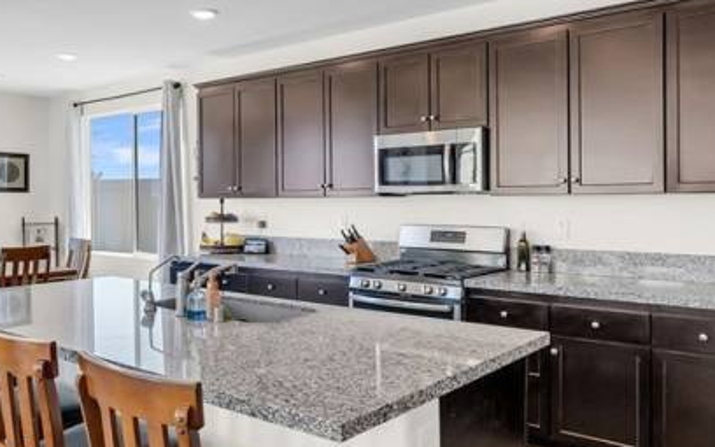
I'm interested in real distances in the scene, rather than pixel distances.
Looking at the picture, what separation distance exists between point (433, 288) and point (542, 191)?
832 mm

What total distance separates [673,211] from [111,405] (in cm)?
325

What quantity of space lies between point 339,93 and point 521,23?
1338mm

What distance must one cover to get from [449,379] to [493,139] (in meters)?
2.62

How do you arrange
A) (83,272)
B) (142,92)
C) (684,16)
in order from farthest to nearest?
(142,92), (83,272), (684,16)

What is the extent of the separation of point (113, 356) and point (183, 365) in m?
0.23

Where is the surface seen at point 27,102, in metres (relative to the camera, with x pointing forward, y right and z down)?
(7.40, -3.85, -1.41)

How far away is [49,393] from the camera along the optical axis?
1572 mm

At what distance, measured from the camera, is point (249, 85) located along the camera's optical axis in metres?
5.27

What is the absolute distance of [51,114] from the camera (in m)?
7.60

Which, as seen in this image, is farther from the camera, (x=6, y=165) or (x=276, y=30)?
(x=6, y=165)

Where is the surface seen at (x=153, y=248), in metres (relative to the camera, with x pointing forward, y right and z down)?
(6.83, -2.15, 0.25)

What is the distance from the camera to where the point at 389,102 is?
14.7ft

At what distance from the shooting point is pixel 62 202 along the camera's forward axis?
7.56 m

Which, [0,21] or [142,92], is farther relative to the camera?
[142,92]

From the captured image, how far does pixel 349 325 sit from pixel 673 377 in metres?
1.73

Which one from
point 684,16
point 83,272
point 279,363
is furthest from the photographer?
point 83,272

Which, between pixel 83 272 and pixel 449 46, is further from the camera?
pixel 83 272

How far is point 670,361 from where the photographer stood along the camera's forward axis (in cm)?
323

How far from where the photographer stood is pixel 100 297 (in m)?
2.89

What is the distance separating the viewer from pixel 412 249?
4577mm

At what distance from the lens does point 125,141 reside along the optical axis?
22.9 feet

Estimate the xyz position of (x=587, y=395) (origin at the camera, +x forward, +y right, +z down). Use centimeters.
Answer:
(347, 111, 84)
